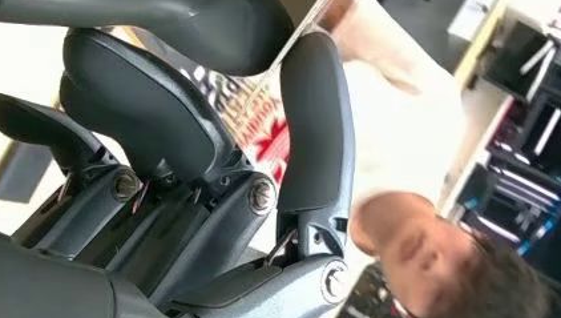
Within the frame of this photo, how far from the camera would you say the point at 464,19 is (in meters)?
2.69

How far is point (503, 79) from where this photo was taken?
2879 mm

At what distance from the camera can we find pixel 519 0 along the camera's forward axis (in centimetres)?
281.3

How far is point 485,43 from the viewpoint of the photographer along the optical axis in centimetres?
276.5

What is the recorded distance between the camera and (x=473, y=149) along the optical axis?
112.36 inches
